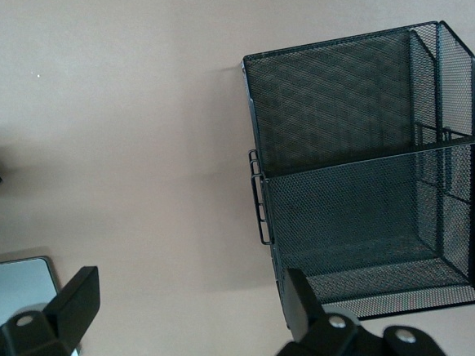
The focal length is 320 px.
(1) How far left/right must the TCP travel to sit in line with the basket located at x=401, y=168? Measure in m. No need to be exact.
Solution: 0.30 right
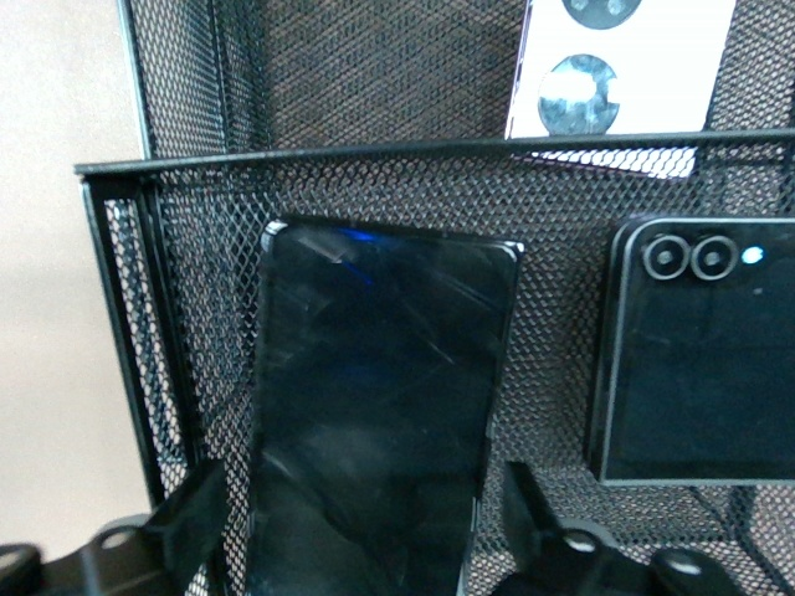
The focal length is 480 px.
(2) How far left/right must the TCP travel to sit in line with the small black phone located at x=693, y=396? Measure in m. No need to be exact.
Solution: 0.10 right
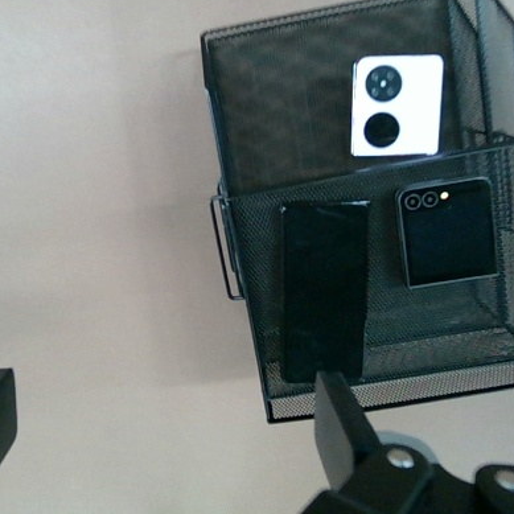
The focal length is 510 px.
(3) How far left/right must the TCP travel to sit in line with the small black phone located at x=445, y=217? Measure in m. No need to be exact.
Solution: 0.20 right
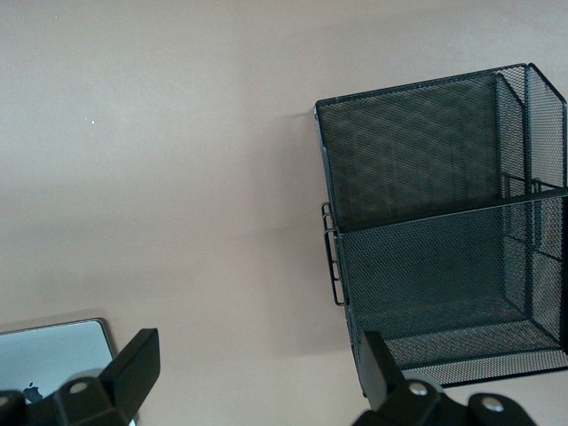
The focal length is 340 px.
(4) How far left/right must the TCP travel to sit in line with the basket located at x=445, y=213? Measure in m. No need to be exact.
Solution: 0.17 right
